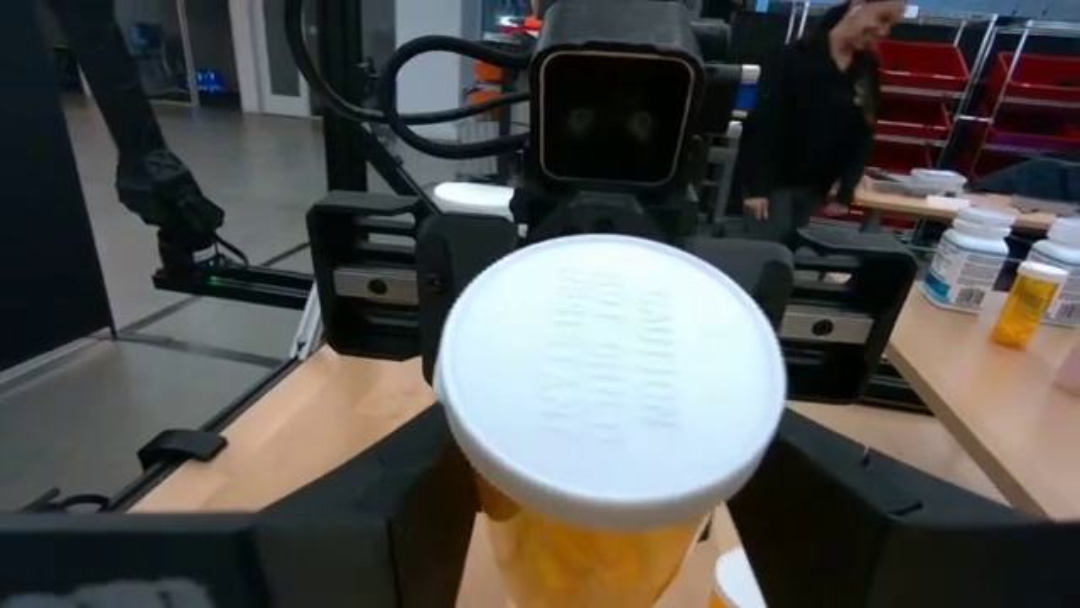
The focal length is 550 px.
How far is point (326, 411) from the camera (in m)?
0.508
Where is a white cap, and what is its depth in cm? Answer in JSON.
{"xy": [613, 380], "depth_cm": 7.1}
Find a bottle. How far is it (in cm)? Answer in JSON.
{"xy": [972, 247], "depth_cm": 44.5}
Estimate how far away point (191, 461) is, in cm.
43.1
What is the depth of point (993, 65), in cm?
348.2
